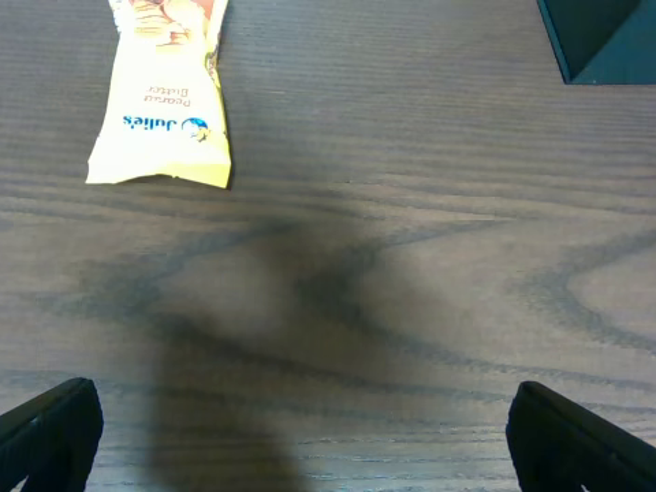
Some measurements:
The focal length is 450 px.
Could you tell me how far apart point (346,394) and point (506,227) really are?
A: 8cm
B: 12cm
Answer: B
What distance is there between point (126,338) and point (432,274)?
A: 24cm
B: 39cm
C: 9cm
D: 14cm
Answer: D
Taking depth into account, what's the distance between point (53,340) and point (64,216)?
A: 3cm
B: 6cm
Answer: B
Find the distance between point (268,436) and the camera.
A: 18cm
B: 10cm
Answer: A
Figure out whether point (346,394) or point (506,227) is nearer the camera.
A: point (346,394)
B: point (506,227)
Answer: A
